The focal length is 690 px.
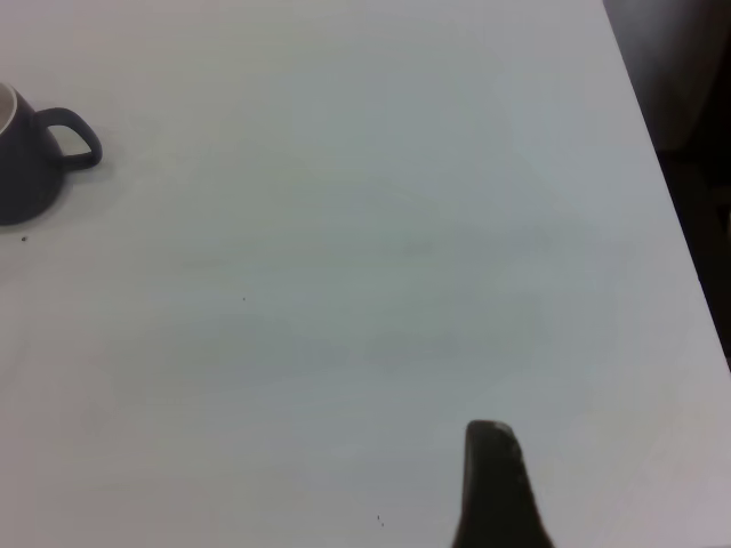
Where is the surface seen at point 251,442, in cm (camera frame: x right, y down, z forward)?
(-7.3, 11.1, 47.4)

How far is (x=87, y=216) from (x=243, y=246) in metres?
0.13

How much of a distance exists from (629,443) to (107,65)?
1.794 feet

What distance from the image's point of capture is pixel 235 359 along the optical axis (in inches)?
19.84

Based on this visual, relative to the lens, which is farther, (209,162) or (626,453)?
(209,162)

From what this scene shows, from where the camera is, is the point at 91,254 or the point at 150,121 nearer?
the point at 91,254

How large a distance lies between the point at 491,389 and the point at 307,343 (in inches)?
5.35

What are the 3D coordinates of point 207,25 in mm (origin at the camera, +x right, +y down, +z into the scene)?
(-146, -245, 672)

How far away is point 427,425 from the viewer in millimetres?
477

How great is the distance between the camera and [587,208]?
0.56m

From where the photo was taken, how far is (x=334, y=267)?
539 millimetres

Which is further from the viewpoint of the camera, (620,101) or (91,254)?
(620,101)

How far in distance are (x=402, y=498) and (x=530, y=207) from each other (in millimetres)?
254

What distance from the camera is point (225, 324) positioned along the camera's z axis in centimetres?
51.7

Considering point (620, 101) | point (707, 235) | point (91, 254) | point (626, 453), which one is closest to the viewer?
point (626, 453)

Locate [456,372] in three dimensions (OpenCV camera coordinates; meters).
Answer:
(0.069, 0.066, 0.495)

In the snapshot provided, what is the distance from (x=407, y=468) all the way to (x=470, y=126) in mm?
303

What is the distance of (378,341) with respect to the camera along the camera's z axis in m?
0.51

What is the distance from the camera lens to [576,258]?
1.767 feet

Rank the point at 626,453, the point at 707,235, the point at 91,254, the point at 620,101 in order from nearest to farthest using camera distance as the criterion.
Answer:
the point at 626,453 → the point at 91,254 → the point at 620,101 → the point at 707,235

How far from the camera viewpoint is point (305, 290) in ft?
1.74

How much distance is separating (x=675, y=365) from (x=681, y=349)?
14 millimetres

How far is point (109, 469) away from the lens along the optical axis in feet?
1.53
